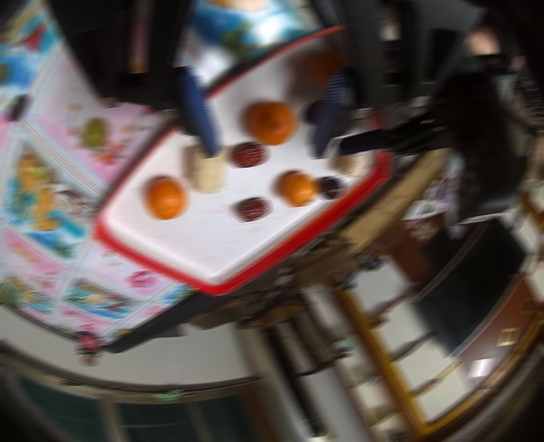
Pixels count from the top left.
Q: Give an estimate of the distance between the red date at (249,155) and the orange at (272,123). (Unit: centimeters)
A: 3.8
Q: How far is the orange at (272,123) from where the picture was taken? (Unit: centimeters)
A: 14.9
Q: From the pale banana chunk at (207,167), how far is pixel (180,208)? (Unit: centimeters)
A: 4.7
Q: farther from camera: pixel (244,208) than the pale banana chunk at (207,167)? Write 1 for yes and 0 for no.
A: 1
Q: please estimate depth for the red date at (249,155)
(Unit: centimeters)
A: 17.6
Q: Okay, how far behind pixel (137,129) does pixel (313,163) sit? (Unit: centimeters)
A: 8.4
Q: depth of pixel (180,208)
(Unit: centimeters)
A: 17.2
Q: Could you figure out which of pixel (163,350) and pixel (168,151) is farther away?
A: pixel (163,350)
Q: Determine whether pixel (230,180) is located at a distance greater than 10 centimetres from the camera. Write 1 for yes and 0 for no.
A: 1
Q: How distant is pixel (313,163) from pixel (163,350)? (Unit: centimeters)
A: 156.6
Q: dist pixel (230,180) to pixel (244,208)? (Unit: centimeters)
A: 3.4
